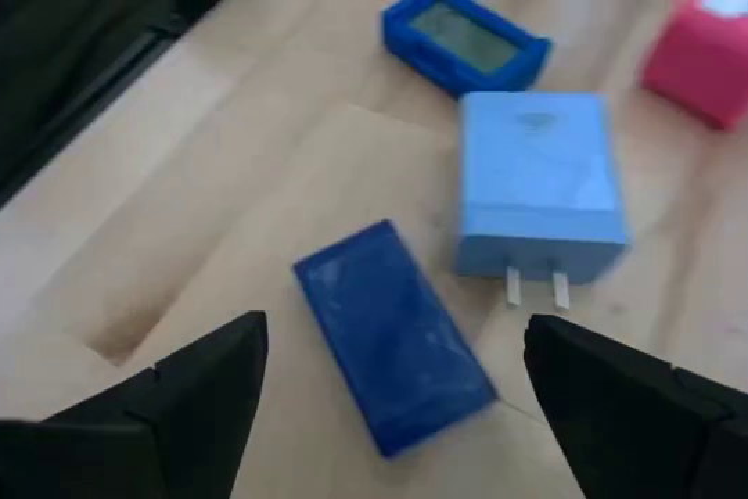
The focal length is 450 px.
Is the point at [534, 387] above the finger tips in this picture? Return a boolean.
False.
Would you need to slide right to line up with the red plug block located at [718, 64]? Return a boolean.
True
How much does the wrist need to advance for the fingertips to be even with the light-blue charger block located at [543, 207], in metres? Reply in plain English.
The axial distance from the jaws to the light-blue charger block located at [543, 207] is 0.025 m.
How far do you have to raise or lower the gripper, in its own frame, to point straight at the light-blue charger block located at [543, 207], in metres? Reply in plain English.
In gripper coordinates, the vertical correction needed to align with the light-blue charger block located at [543, 207] is 0.024 m up.
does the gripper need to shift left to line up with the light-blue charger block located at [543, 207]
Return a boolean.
False
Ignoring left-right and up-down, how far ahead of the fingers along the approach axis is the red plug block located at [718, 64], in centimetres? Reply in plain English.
In the gripper's forward direction, the gap from the tips to the red plug block located at [718, 64] measures 6.4 cm.
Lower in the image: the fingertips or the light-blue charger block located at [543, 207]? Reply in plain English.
The fingertips are lower in the image.
